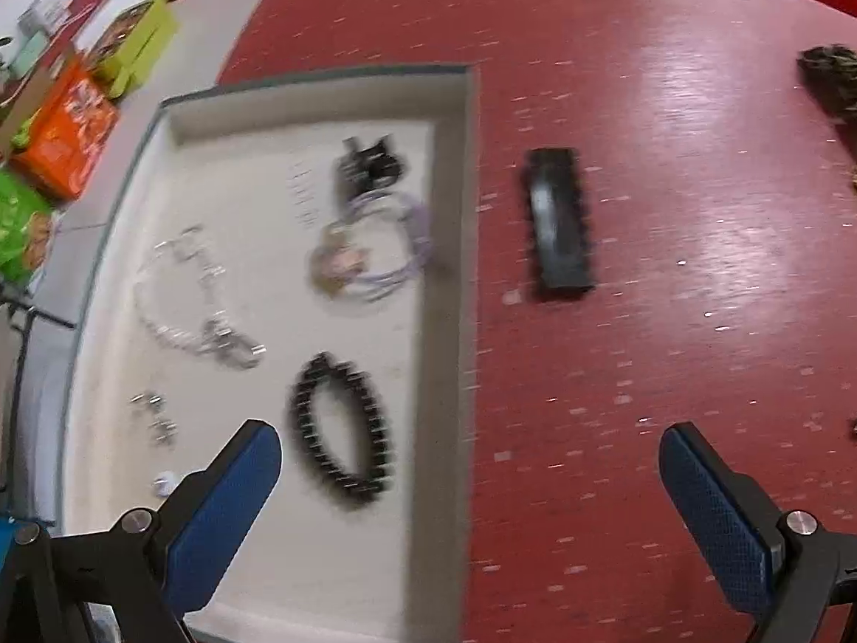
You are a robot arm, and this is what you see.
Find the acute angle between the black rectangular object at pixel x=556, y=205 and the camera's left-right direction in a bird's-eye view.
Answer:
roughly 90 degrees
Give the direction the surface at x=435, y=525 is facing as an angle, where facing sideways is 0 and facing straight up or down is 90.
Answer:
roughly 89 degrees
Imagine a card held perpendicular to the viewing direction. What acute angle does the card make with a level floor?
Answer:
roughly 19 degrees
